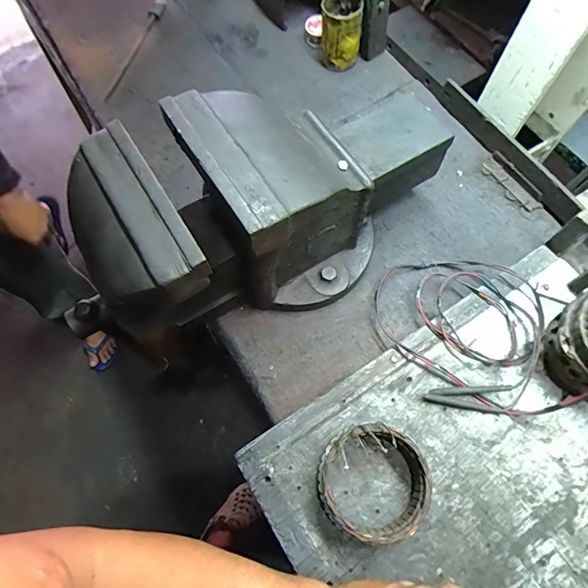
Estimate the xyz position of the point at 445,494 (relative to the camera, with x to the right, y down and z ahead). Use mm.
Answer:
(192, 255, 522)

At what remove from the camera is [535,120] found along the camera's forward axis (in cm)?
106.6

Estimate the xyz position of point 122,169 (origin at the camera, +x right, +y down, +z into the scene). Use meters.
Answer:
(-0.170, -0.124, 0.409)

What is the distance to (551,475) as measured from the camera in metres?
0.53

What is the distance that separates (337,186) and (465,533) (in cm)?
45.1

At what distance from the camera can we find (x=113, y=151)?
41.0 cm

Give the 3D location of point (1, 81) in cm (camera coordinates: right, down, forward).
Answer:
(-109.0, -79.2, 153.0)

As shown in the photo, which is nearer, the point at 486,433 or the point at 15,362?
the point at 486,433

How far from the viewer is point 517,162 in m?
0.72

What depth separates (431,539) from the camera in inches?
19.88

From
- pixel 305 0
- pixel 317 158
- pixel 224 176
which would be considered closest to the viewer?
pixel 224 176

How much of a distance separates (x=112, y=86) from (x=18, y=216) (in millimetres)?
303

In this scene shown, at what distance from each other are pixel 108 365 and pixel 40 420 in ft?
0.89

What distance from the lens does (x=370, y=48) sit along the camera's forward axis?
2.622 feet

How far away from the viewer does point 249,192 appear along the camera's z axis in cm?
40.2

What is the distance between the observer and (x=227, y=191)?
0.40 m

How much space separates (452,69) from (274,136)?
0.83 meters

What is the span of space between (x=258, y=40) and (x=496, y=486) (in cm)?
91.3

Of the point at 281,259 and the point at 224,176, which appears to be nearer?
the point at 224,176

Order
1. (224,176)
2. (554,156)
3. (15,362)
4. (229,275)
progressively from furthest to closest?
1. (15,362)
2. (554,156)
3. (229,275)
4. (224,176)

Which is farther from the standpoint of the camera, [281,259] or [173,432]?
[173,432]

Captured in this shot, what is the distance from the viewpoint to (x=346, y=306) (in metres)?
0.65

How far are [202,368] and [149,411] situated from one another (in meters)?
0.21
